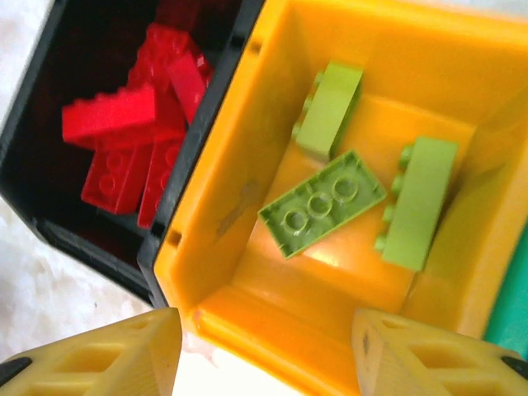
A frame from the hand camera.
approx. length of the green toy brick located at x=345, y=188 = 2.4 in.
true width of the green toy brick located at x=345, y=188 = 1.2 in.
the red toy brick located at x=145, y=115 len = 2.7 in.
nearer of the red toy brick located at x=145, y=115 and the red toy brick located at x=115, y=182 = The red toy brick located at x=145, y=115.
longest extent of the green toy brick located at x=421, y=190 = 2.5 in.
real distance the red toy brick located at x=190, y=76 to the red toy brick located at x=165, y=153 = 2.0 in.
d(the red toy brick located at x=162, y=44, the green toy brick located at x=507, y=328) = 9.3 in.
